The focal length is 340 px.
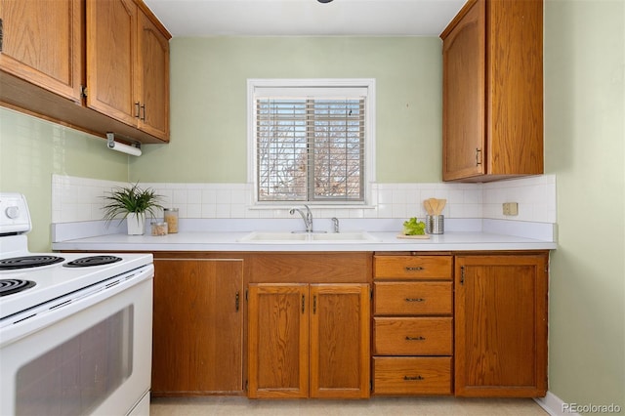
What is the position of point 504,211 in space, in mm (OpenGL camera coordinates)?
(1273, -23, -2227)

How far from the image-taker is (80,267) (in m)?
1.27

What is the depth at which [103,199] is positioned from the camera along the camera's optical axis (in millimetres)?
2180

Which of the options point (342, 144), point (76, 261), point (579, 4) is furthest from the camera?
point (342, 144)

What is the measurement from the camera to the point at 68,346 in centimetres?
103

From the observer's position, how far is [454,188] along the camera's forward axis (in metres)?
2.49

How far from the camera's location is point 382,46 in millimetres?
2461

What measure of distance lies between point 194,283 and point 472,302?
150 cm

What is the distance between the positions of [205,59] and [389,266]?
6.39 ft

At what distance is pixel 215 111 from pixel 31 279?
1684 mm

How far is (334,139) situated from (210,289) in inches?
56.4

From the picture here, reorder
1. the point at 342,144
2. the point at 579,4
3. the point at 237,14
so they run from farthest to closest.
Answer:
the point at 342,144 → the point at 237,14 → the point at 579,4

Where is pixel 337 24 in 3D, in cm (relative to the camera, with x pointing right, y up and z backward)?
(17, 126, -231)

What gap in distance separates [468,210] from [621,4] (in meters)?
1.39

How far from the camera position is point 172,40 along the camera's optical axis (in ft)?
8.02

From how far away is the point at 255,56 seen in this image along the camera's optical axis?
2453 millimetres

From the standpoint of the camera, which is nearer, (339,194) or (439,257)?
(439,257)

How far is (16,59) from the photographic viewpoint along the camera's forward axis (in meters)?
1.19

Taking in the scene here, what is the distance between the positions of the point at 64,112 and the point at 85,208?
24.1 inches

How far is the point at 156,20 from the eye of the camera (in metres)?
2.19

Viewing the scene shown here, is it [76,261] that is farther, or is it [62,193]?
[62,193]

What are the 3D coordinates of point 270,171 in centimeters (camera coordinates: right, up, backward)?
(-32, 28, -258)

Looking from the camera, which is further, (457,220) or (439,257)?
(457,220)
